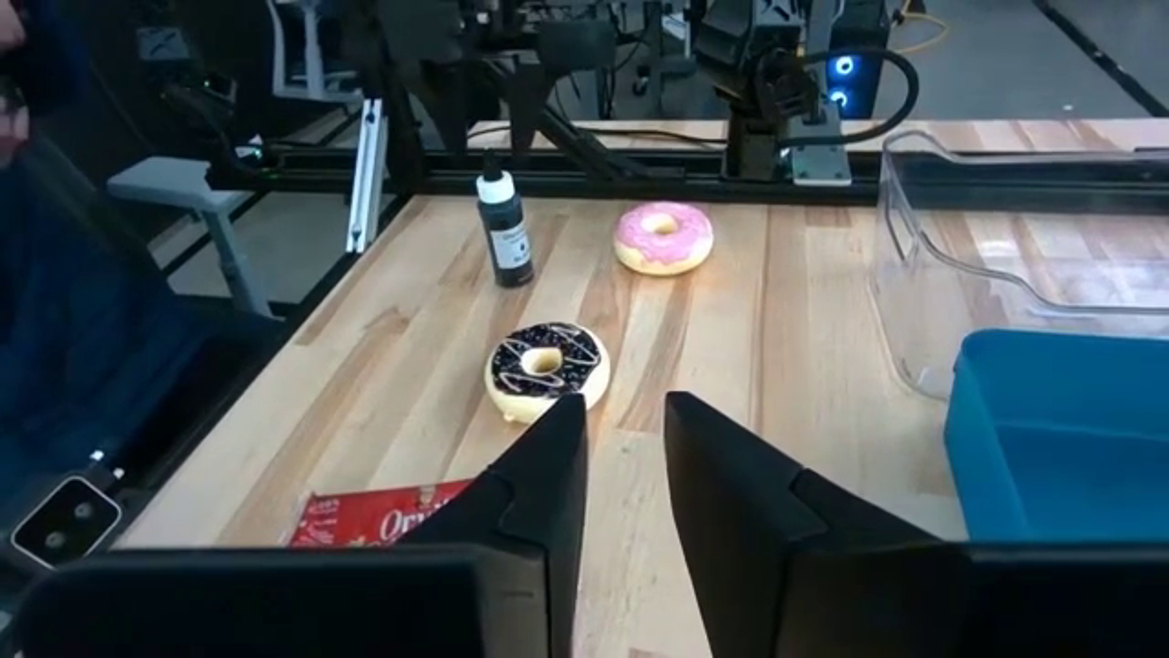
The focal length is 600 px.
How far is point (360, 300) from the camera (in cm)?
51.4
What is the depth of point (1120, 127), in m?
0.589
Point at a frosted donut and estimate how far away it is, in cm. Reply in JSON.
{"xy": [663, 240], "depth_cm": 48.9}
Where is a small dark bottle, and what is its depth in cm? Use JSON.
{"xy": [501, 207], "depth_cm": 45.3}
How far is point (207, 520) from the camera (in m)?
0.360
